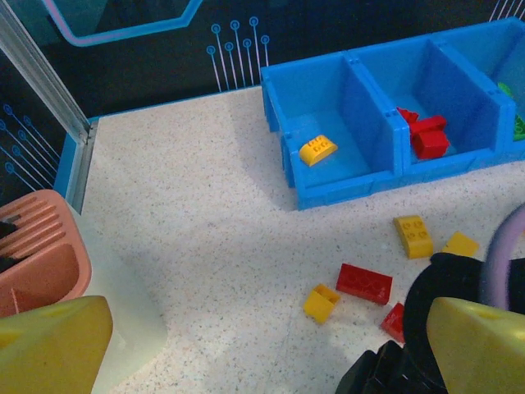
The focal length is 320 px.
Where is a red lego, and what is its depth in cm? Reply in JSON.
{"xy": [363, 283], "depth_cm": 40.2}
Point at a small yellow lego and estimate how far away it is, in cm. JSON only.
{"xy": [416, 240], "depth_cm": 42.7}
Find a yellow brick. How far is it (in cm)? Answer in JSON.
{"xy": [460, 245], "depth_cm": 40.4}
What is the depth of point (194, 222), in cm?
50.3
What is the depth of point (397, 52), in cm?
54.7
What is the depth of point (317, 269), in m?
0.437
